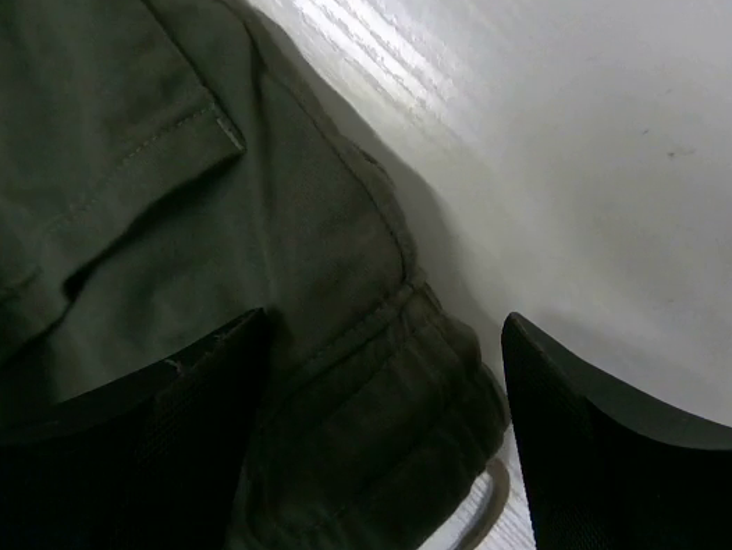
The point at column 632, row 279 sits 15.1 cm from the camera.
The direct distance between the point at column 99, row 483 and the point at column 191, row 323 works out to 8.8 cm.
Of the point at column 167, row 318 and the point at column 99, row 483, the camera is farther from the point at column 167, row 318.
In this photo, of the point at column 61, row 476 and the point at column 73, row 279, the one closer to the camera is the point at column 61, row 476.
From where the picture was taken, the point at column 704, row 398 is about 15.5 cm away.
